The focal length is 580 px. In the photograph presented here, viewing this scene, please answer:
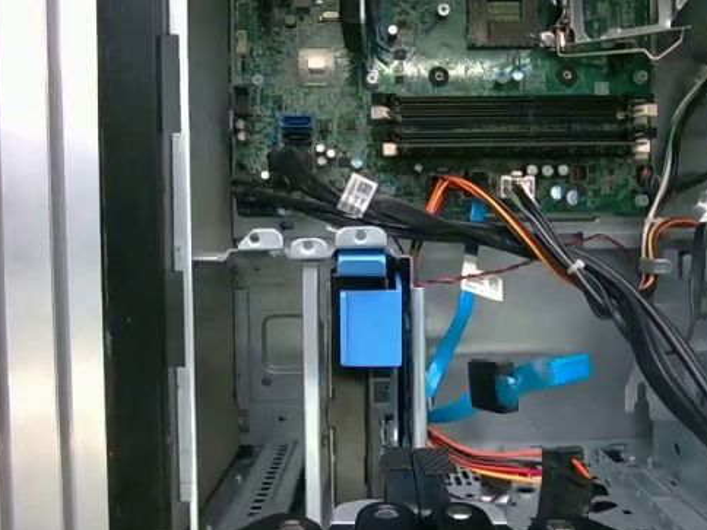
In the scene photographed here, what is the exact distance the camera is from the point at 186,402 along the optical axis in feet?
0.631

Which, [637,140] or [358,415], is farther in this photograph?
[637,140]

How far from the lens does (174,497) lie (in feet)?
0.629

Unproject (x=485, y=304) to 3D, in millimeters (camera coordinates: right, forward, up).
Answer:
(82, 355, -24)

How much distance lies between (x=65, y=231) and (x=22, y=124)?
71 millimetres

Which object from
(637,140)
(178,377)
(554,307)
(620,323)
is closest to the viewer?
(178,377)

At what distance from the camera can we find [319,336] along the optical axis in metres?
0.205

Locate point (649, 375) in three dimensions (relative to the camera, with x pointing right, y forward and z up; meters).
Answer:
(0.124, 0.237, -0.046)

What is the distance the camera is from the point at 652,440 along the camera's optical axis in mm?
351

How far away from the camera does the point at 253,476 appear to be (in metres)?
0.295

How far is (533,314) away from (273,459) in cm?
17.5

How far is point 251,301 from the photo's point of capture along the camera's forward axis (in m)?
0.357

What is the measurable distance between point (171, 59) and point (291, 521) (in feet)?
0.476

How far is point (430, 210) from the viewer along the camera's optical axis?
29.3 centimetres

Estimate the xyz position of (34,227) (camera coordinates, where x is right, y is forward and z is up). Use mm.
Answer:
(-198, 365, 24)

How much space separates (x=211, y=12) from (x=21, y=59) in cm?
14.9

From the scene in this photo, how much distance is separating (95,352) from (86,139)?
5.23 inches

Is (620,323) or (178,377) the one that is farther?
(620,323)

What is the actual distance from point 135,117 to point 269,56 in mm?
171

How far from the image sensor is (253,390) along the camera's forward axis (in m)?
0.357

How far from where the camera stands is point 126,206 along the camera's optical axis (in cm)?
18.3

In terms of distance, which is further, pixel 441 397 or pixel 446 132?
pixel 441 397

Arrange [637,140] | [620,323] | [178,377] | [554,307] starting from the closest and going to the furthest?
[178,377]
[620,323]
[637,140]
[554,307]
